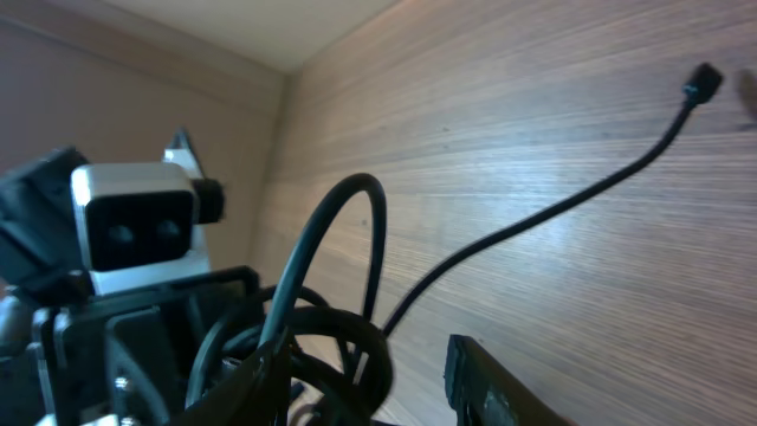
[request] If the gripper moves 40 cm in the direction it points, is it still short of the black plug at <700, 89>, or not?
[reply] Nope
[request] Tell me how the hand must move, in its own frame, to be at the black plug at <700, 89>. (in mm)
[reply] Right: 195 mm, up: 44 mm, forward: 168 mm
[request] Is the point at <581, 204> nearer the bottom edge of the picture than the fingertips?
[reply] Nope
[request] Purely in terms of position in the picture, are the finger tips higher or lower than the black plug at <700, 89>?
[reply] Lower
